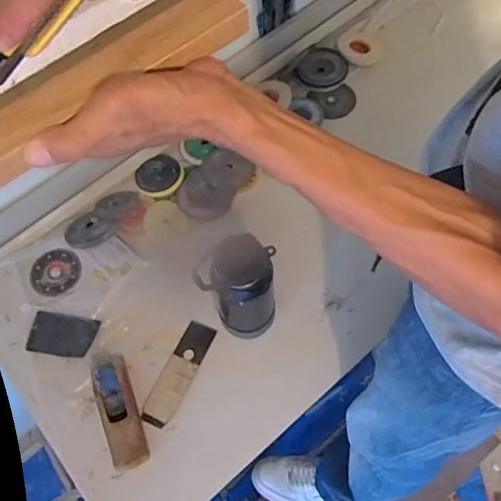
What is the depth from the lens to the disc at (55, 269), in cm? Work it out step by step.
Edge pixels: (29, 273), (81, 273)
Real span parallel to the image plane: about 9.3 cm
Span in the image = 81 - 29 = 52 px
Focal length: about 500 px
Depth = focal length * real span / span in the image = 500 * 9.3 / 52 = 89.4 cm
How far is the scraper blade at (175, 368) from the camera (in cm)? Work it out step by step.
Edge pixels: (205, 325), (150, 424)
Real span parallel to the image plane: about 18.5 cm
Span in the image = sqrt((205 - 150)^2 + (424 - 325)^2) = 113 px
Depth = focal length * real span / span in the image = 500 * 18.5 / 113 = 81.9 cm
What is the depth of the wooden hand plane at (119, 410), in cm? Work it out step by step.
Edge pixels: (102, 352), (134, 467)
Real span parallel to the image plane: about 18.5 cm
Span in the image = sqrt((134 - 102)^2 + (467 - 352)^2) = 119 px
Depth = focal length * real span / span in the image = 500 * 18.5 / 119 = 77.7 cm
